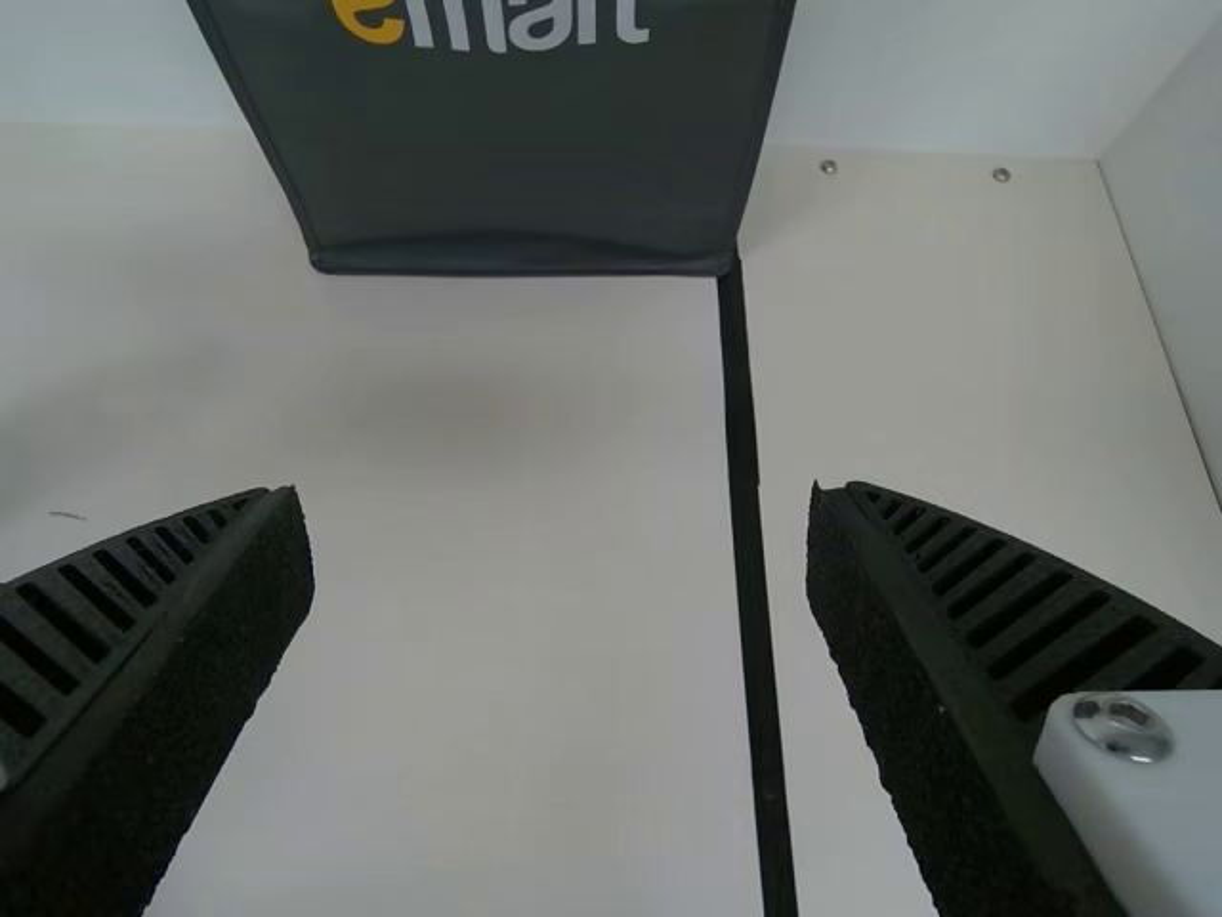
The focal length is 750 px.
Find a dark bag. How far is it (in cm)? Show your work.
Location: (440, 134)
Edge pixels: (258, 137), (760, 137)
Size in the image = 760 - 258 = 502 px
Actual size ≈ 28.9 cm
Depth = focal length * actual size / size in the image = 750 * 28.9 / 502 = 43.2 cm
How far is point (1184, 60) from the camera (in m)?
0.523
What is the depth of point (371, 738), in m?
0.398
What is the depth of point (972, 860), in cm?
6.7
